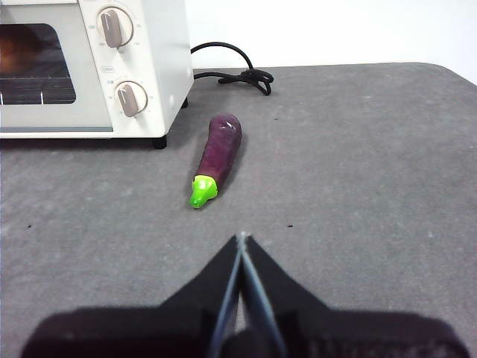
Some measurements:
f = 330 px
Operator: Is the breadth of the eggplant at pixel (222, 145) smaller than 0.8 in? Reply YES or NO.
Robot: NO
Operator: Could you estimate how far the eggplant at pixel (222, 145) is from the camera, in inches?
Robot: 15.0 in
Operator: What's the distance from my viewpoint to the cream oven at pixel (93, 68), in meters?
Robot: 0.371 m
